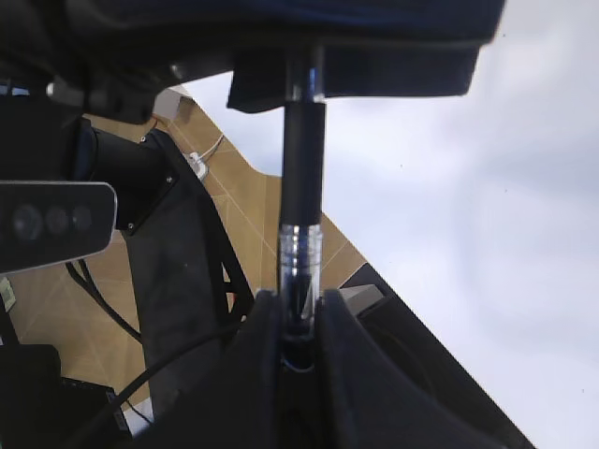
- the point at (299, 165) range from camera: 3.8in
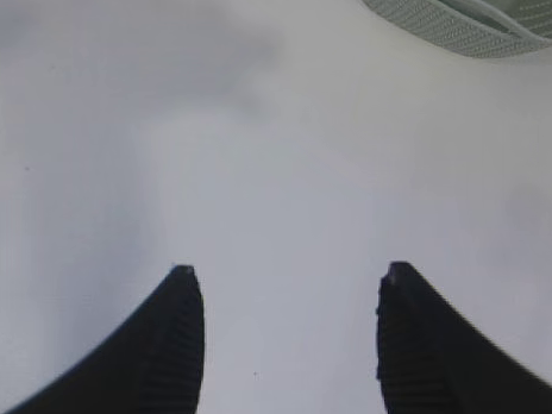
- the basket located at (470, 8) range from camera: 13.4in
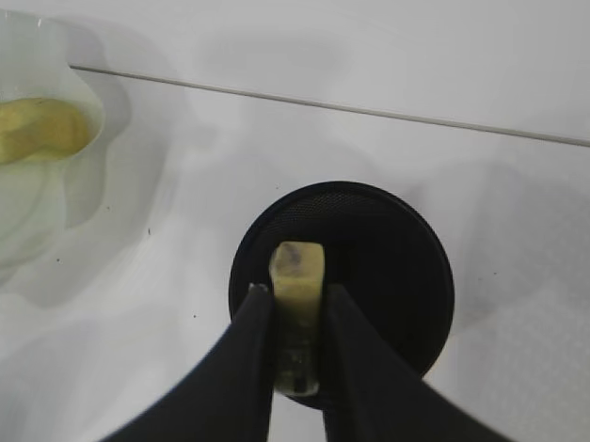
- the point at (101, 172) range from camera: 12.5in
